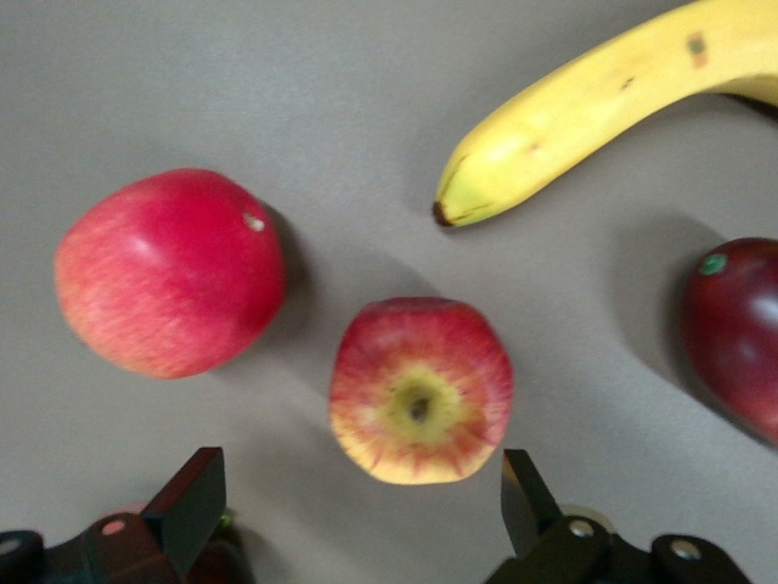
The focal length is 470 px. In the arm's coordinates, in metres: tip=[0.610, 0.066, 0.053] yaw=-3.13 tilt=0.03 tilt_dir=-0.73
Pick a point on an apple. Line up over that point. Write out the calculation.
Apple: pixel (422, 376)
Going straight down, the gripper lands at: (363, 475)
Error right in the image ≈ 0.021 m
Error up in the image ≈ 0.037 m
Image right, in the arm's axes = (cos(yaw), sin(yaw)) = (cos(-3.13), sin(-3.13)) = (-1.000, -0.012)
Image up, in the arm's axes = (-sin(yaw), cos(yaw)) = (0.012, -1.000)
Move = error right × image right + error up × image up = 0.021 × (-1.000, -0.012) + 0.037 × (0.012, -1.000) = (-0.021, -0.037) m
New position = tip + move = (0.610, 0.066) + (-0.021, -0.037) = (0.589, 0.029) m
Length of the move = √((-0.021)² + (-0.037)²) = 0.043 m
Lined up already (within 0.02 m)? 0.043 ≥ 0.02, so no
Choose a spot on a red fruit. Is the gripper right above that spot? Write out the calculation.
Red fruit: pixel (731, 295)
Going straight down, the gripper lands at: (363, 475)
Error right in the image ≈ 0.134 m
Error up in the image ≈ 0.059 m
Image right, in the arm's axes = (cos(yaw), sin(yaw)) = (cos(-3.13), sin(-3.13)) = (-1.000, -0.012)
Image up, in the arm's axes = (-sin(yaw), cos(yaw)) = (0.012, -1.000)
Move = error right × image right + error up × image up = 0.134 × (-1.000, -0.012) + 0.059 × (0.012, -1.000) = (-0.133, -0.061) m
New position = tip + move = (0.610, 0.066) + (-0.133, -0.061) = (0.477, 0.005) m
Length of the move = √((-0.133)² + (-0.061)²) = 0.146 m
Lined up (within 0.02 m)? 0.146 ≥ 0.02, so no
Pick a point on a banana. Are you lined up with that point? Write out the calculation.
Banana: pixel (709, 45)
Going straight down, the gripper lands at: (363, 475)
Error right in the image ≈ 0.126 m
Error up in the image ≈ 0.148 m
Image right, in the arm's axes = (cos(yaw), sin(yaw)) = (cos(-3.13), sin(-3.13)) = (-1.000, -0.012)
Image up, in the arm's axes = (-sin(yaw), cos(yaw)) = (0.012, -1.000)
Move = error right × image right + error up × image up = 0.126 × (-1.000, -0.012) + 0.148 × (0.012, -1.000) = (-0.124, -0.150) m
New position = tip + move = (0.610, 0.066) + (-0.124, -0.150) = (0.486, -0.084) m
Length of the move = √((-0.124)² + (-0.150)²) = 0.195 m
Lined up (within 0.02 m)? 0.195 ≥ 0.02, so no
